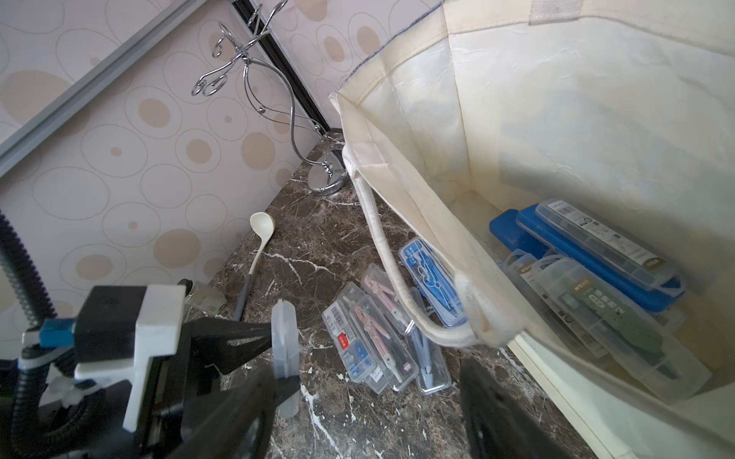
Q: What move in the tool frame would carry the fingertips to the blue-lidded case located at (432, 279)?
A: Right 0.105 m, down 0.169 m and forward 0.277 m.
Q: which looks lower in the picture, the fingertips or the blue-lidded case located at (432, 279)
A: The fingertips.
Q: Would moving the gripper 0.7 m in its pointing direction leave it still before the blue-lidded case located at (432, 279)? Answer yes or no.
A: No.
